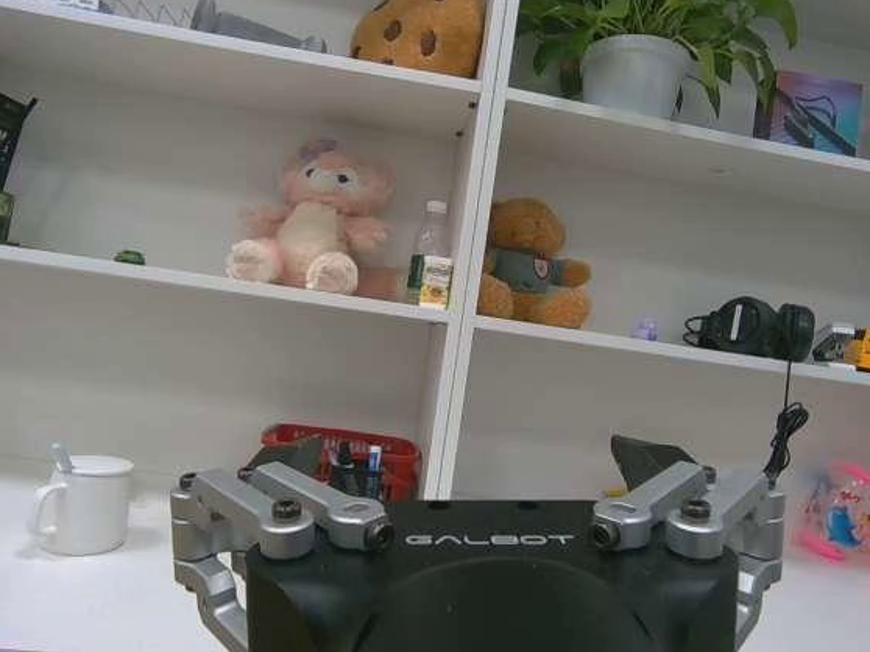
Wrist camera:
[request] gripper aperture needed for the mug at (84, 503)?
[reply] 100 mm
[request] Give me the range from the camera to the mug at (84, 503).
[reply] 675 mm
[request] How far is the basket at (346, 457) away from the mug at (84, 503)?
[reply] 317 mm
